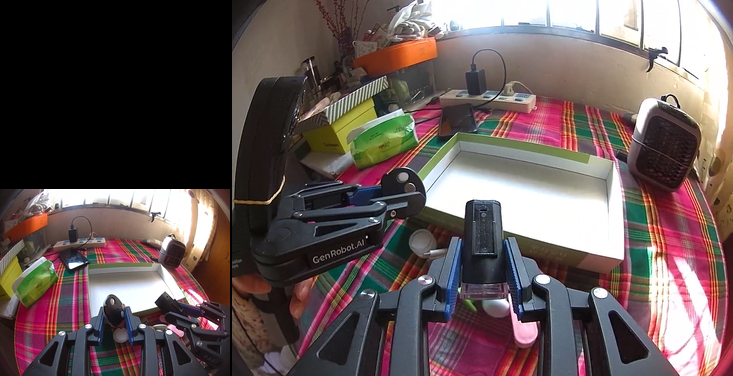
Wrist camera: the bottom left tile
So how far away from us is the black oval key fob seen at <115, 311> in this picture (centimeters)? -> 10.6 cm.
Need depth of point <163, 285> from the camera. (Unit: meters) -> 0.254 m.
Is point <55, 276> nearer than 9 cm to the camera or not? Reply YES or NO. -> NO.
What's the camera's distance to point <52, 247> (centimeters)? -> 35.8 cm.
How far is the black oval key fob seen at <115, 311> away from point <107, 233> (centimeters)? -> 52.4 cm.
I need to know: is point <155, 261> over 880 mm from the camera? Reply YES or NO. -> NO.
